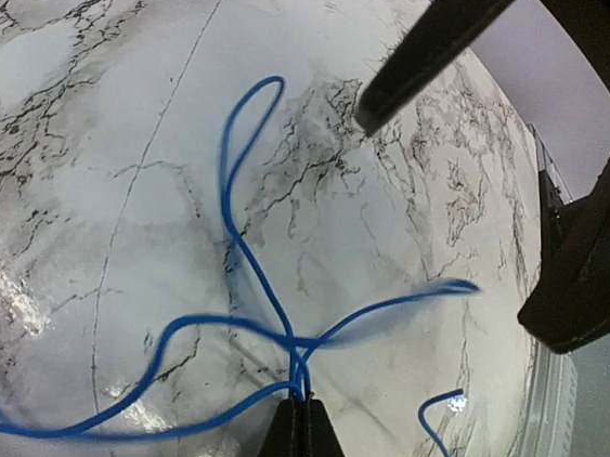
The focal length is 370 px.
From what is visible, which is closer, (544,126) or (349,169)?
(349,169)

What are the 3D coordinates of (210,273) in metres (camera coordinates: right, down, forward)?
(-0.027, 0.013, 0.103)

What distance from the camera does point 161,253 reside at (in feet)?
0.314

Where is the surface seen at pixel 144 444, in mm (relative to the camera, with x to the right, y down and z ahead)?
(-40, 54, 75)

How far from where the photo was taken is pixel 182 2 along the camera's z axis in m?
0.133

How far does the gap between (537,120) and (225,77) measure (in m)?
0.510

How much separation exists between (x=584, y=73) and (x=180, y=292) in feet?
1.827

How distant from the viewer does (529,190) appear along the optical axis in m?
0.316

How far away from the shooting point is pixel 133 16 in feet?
0.380

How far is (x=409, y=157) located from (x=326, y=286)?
0.099 m

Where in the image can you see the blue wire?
[223, 174]

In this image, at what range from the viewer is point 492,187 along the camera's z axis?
251 millimetres

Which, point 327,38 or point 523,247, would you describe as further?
point 523,247

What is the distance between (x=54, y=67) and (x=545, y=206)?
41.2cm

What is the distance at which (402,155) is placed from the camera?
0.609 feet

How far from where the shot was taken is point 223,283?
0.104 meters

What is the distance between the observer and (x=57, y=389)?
0.221ft

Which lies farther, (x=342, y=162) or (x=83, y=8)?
(x=342, y=162)
